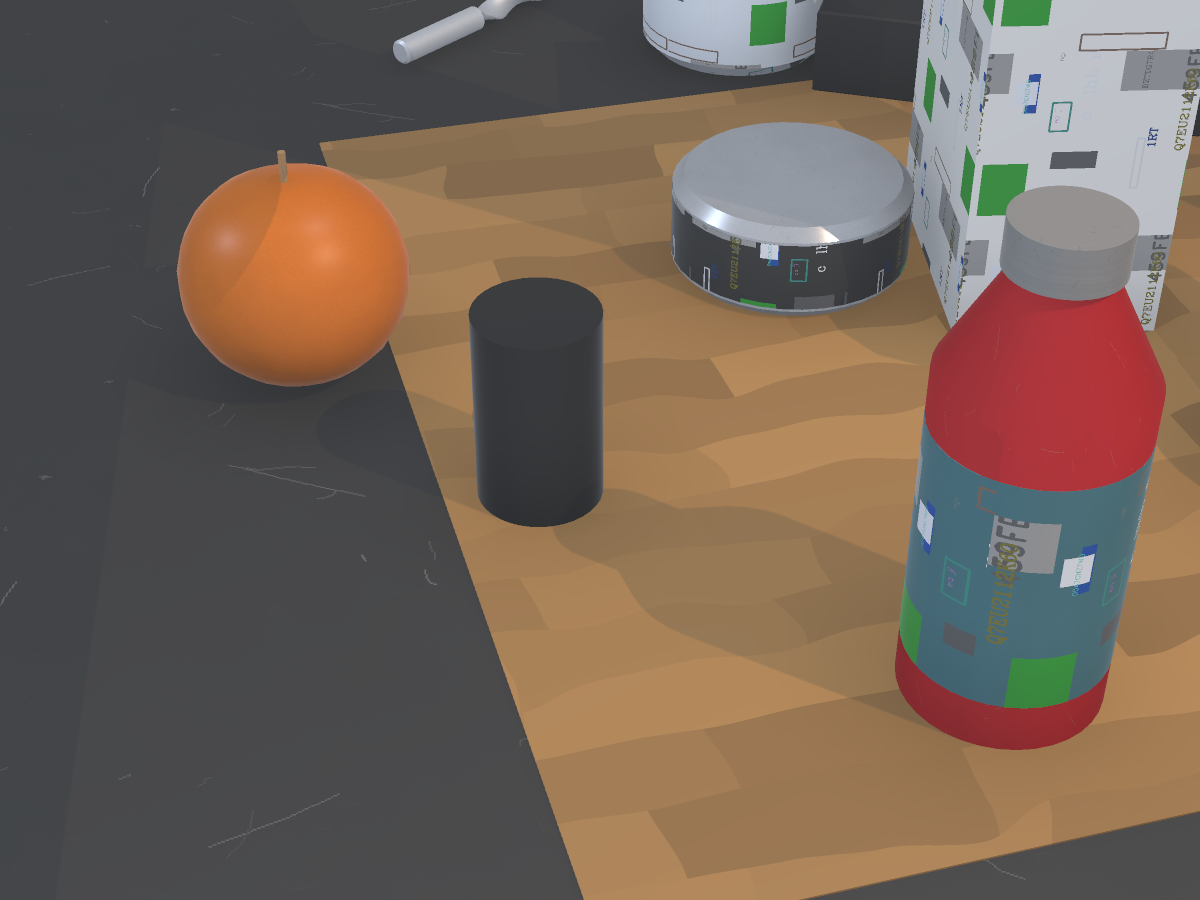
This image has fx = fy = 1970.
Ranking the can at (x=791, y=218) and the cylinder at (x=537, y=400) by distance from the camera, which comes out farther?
the can
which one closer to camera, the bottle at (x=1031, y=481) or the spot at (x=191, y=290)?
the bottle at (x=1031, y=481)
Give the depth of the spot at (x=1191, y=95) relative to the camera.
about 0.620 m
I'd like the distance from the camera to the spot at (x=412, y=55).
about 0.840 m
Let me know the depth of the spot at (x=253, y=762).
about 0.510 m
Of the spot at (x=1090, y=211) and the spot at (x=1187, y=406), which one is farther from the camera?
the spot at (x=1187, y=406)
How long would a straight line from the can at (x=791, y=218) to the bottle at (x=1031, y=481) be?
about 0.224 m
